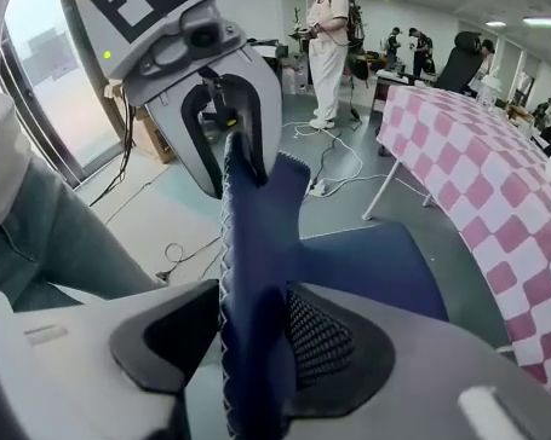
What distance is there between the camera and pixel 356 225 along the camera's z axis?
1.08 m

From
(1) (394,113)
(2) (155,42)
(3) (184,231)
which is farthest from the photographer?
(3) (184,231)

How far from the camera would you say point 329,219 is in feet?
3.65

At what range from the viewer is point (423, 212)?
111.3 cm

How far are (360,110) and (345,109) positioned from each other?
0.677 feet

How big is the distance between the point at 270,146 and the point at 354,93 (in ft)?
11.76

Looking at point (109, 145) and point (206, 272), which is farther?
point (109, 145)

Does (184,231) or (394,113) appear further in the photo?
(184,231)

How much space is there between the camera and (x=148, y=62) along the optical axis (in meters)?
0.09

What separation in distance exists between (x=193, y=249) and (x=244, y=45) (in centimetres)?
103.5

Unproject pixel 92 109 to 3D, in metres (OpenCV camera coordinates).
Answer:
(-2.049, -1.202, 1.217)

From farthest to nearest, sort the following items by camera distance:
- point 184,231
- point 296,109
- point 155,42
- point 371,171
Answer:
point 296,109, point 371,171, point 184,231, point 155,42

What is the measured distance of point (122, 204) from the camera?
119.8cm

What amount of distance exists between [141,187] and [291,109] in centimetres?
201.5

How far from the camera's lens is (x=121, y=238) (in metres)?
1.02

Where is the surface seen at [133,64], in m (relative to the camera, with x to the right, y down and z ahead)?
(-0.108, -0.119, 0.085)

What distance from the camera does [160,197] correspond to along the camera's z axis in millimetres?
1234

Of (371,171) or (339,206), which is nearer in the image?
(339,206)

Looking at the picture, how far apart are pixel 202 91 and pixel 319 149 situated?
5.249 ft

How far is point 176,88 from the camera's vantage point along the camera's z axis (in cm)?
10.6

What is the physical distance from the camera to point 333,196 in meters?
1.22

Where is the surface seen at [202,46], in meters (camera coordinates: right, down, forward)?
(-0.052, -0.130, 0.094)

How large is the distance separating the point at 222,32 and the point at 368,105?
3.04 metres
